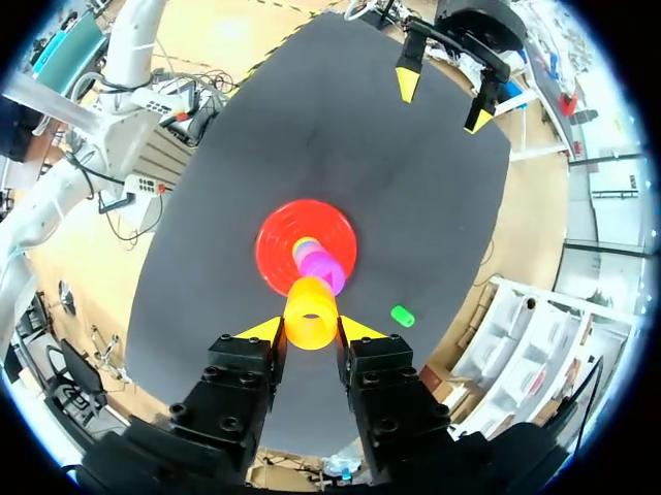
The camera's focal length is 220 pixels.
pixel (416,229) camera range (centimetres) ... 39.5
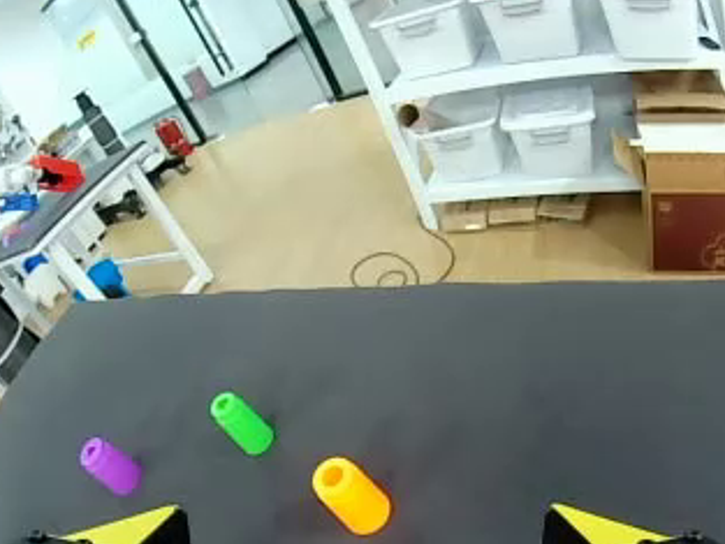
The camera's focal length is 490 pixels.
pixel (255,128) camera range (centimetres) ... 401.6
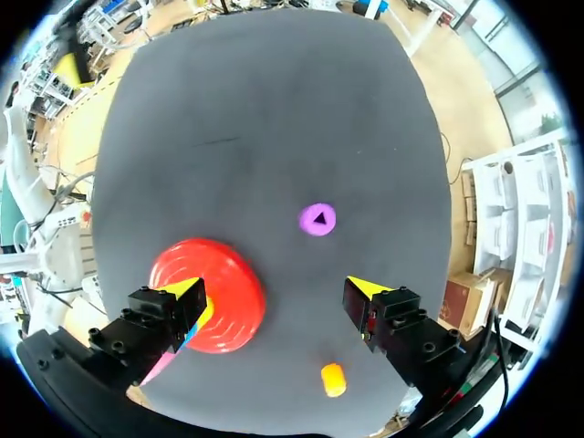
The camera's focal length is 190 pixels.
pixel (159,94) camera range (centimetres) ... 24.9
